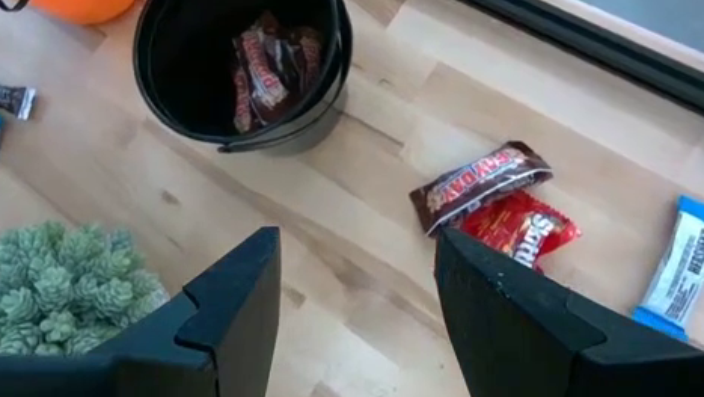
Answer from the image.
How far from the camera would you say the spot at pixel (302, 246) is (cm)?
Answer:
Its depth is about 39.9 centimetres.
Find the depth of the spot at pixel (309, 231). Use cm.
Answer:
That's 40.0 centimetres.
Please verify whether the lens is less than 95 centimetres from the spot at pixel (406, 20).
Answer:
yes
Could you figure out which of the spot at pixel (355, 242) and the spot at pixel (24, 118) is farther away?
Answer:
Probably the spot at pixel (24, 118).
How far is the spot at pixel (148, 243) from me, looking through this camera (cm)?
Answer:
The camera is 42.7 centimetres from the spot at pixel (148, 243).
How far into the scene is the spot at pixel (208, 26), counting from the camera (cm)?
Answer:
Estimated at 37.5 centimetres.
